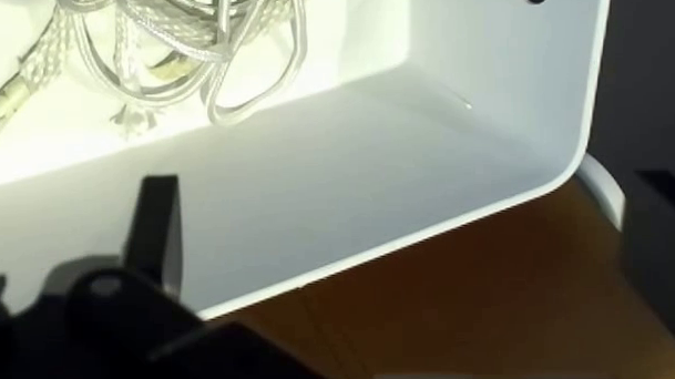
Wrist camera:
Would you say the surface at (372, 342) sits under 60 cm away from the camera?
Yes.
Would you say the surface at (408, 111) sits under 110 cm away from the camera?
Yes.
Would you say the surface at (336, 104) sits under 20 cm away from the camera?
No.
